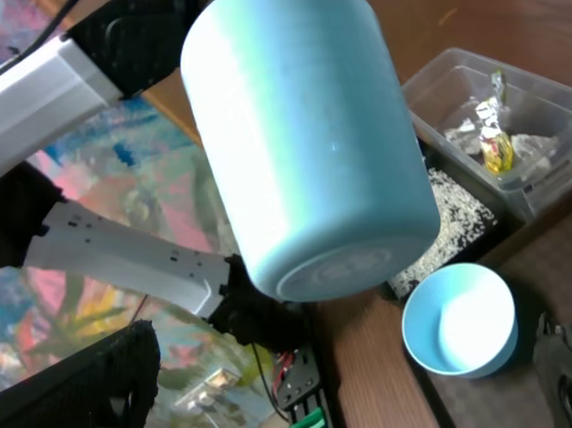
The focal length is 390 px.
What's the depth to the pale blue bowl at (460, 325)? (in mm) It's 429 mm away.
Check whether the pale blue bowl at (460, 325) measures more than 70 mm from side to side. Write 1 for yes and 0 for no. 1
